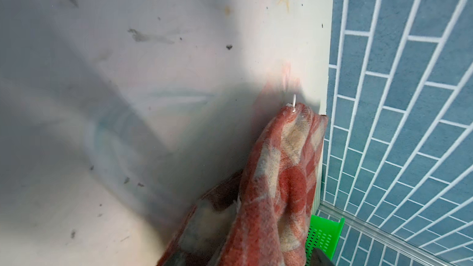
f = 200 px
How far must I push the gripper forward so the fingertips line up with the cloth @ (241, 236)?
roughly 1.0 cm
